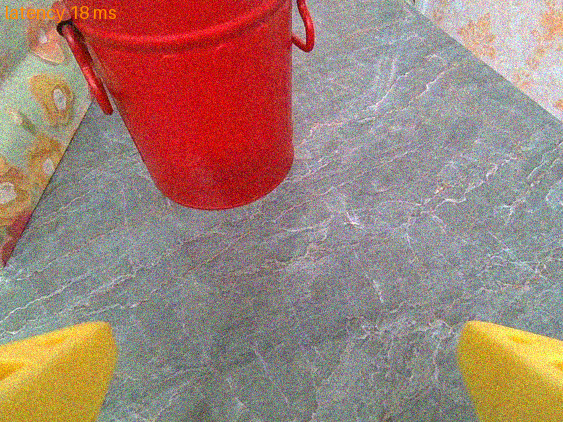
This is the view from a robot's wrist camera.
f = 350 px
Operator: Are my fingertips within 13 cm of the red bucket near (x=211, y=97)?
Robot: yep
